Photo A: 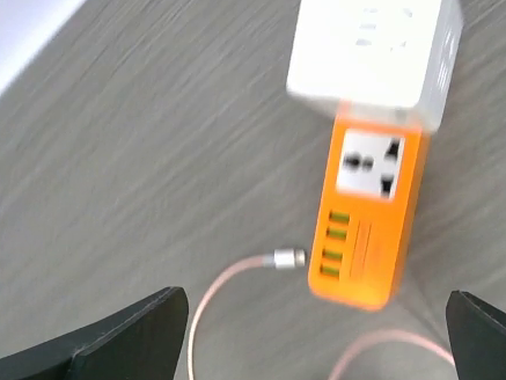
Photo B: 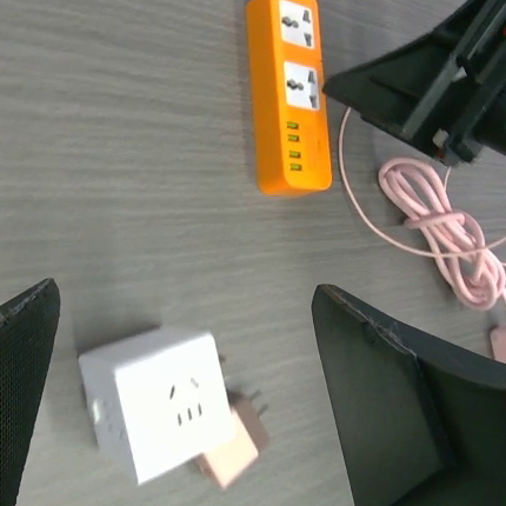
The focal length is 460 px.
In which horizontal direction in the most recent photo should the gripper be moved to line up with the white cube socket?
left
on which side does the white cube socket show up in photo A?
right
